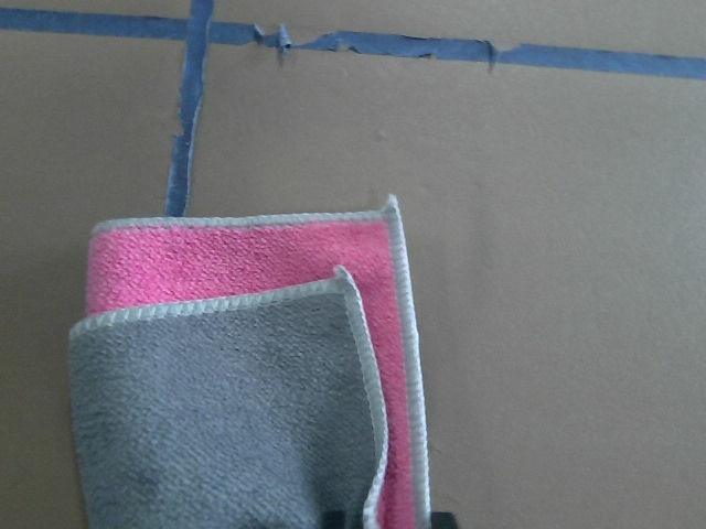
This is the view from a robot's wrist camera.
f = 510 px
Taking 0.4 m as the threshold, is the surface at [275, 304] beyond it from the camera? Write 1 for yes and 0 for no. 0
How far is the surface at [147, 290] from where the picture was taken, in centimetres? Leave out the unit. 18.6
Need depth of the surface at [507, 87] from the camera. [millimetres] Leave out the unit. 221
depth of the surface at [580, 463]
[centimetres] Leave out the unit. 19.8
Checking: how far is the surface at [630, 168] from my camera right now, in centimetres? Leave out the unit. 21.8
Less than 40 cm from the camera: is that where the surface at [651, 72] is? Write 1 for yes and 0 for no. 1
